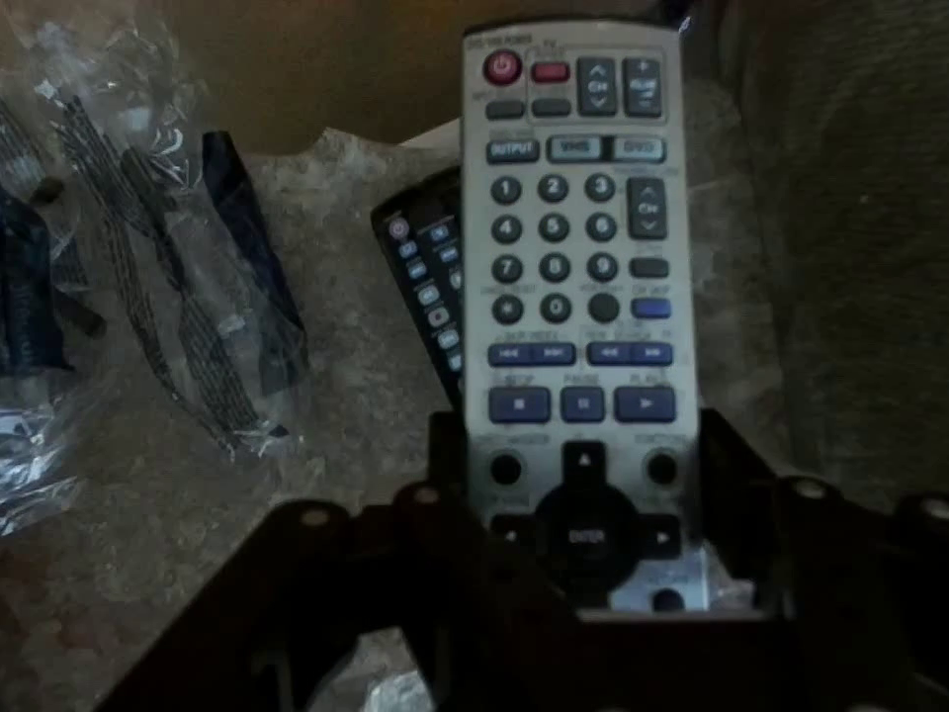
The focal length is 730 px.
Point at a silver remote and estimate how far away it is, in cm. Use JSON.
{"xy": [579, 354], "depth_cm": 15.8}
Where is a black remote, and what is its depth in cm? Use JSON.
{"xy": [416, 216], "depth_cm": 28.8}
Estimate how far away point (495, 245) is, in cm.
16.0
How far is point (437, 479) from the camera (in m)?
0.131
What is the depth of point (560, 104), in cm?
16.0
